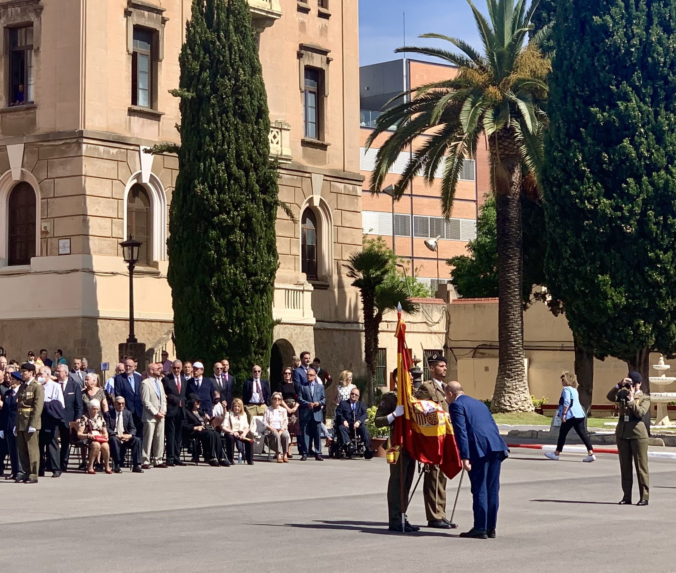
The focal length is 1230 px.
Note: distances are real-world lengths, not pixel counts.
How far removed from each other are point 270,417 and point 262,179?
899 centimetres

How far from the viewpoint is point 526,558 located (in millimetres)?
10766

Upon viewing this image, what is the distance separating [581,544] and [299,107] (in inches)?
1094

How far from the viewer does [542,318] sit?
4616cm

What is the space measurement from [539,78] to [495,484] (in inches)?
936

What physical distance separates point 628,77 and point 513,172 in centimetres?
613

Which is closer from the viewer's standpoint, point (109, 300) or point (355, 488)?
point (355, 488)

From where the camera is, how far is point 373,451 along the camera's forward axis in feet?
79.9

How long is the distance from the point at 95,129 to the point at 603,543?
22.7 meters

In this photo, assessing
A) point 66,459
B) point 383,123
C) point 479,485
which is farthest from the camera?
point 383,123

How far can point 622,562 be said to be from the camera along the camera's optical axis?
34.5 feet

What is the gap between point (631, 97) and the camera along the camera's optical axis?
96.5ft

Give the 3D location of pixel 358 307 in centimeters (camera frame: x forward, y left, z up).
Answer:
(3997, -68, -69)

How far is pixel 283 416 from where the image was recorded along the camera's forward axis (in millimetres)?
23438

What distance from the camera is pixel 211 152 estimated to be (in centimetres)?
2991

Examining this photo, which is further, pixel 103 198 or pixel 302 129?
pixel 302 129

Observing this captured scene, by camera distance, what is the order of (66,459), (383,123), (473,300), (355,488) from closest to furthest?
(355,488), (66,459), (383,123), (473,300)

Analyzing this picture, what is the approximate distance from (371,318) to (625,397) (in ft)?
74.9

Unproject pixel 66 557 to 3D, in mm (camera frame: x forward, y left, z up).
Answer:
(10586, 2326, -2321)

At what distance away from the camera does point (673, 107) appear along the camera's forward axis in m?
29.6

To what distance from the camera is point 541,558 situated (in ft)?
35.2

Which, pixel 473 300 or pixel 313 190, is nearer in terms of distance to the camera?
pixel 313 190

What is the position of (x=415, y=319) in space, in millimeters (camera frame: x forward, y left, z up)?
(46531, -2909, -1253)
